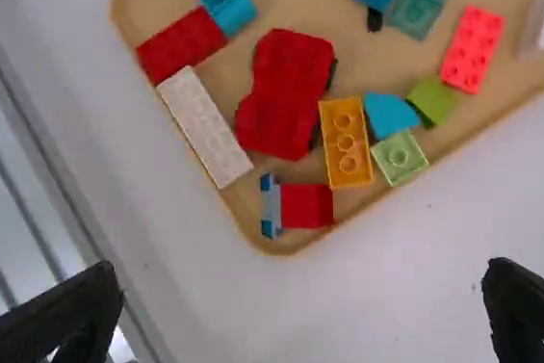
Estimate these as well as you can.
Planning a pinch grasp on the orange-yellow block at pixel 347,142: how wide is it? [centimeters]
~3.2 centimeters
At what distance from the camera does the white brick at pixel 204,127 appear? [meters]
~0.293 meters
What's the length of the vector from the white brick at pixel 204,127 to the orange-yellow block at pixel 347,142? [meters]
~0.111 meters
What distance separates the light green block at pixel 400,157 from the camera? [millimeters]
~275 millimeters
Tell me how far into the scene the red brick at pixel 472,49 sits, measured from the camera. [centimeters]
~28.9 centimeters
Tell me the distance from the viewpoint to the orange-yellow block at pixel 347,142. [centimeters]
~27.9 centimeters
